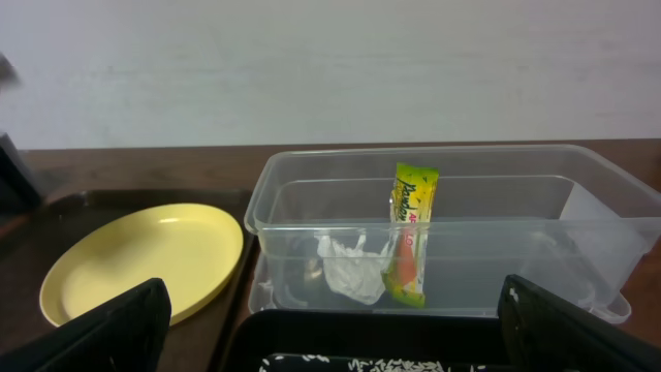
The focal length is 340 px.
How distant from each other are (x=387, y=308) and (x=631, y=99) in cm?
58.3

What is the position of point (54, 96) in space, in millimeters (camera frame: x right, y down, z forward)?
(-499, -161, 606)

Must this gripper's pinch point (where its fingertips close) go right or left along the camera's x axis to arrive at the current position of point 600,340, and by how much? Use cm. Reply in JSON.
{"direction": "right", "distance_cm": 5.1}

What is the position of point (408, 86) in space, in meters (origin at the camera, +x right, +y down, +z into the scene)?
(0.136, -0.165, 0.561)

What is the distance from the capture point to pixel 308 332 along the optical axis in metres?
0.254

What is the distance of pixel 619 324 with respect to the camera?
273 mm

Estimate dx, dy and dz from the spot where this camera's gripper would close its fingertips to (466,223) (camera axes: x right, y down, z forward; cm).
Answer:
(9.6, -0.8, 13.7)

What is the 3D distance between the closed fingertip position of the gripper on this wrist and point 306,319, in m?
0.170

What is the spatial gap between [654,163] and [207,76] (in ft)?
2.384

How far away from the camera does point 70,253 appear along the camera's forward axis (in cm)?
34.7

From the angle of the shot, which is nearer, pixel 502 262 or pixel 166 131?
pixel 502 262

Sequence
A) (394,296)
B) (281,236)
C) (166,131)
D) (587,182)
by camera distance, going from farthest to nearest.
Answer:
1. (166,131)
2. (587,182)
3. (394,296)
4. (281,236)

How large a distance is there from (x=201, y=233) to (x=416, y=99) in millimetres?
404

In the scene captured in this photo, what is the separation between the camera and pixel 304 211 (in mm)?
378

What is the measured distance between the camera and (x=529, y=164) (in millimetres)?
340

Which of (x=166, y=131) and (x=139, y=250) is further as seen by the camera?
(x=166, y=131)

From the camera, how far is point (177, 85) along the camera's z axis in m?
0.583

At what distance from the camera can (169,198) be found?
0.459m

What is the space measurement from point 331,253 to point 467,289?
4.55 inches

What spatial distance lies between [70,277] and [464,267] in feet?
1.220

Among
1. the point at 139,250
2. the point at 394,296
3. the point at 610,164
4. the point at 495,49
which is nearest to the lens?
the point at 394,296

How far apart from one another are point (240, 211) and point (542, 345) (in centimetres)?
39.6

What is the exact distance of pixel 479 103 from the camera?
0.569m

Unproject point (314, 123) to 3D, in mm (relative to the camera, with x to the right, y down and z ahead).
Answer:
(-23, -110, 604)

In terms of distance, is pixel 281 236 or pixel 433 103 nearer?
pixel 281 236

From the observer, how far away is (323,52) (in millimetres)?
543

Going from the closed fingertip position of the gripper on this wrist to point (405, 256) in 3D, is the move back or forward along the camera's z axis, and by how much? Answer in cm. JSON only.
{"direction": "forward", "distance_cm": 15.7}
